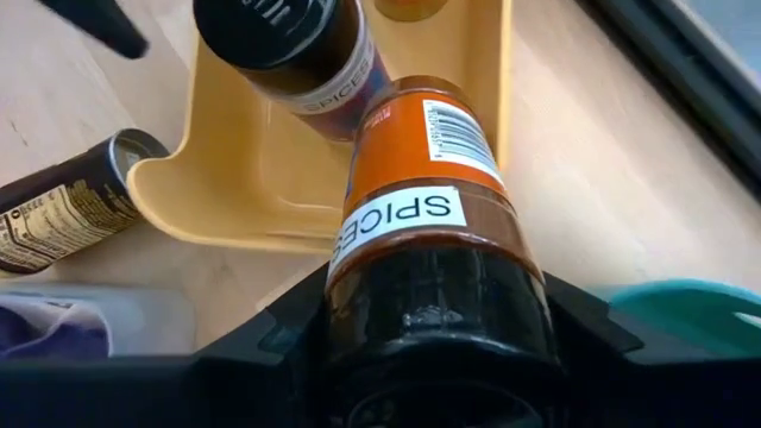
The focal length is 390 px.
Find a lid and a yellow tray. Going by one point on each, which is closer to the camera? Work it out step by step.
Lid: pixel (257, 31), depth ≈ 11.3 cm
Yellow tray: pixel (244, 192), depth ≈ 21.9 cm
Compare the depths: 11.3 < 21.9
Closer to the camera: lid
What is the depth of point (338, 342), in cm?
6.3
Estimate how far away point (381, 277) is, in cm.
6.7
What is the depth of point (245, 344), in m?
0.062
